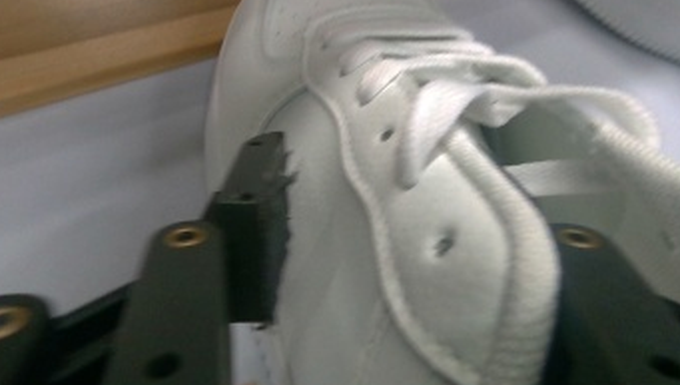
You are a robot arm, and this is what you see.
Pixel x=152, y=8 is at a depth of 8.0in.
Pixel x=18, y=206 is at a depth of 5.8in.
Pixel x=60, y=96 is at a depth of 6.7in.
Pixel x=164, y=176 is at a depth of 6.5in.
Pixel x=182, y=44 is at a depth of 7.5in.
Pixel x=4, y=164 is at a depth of 6.0in.
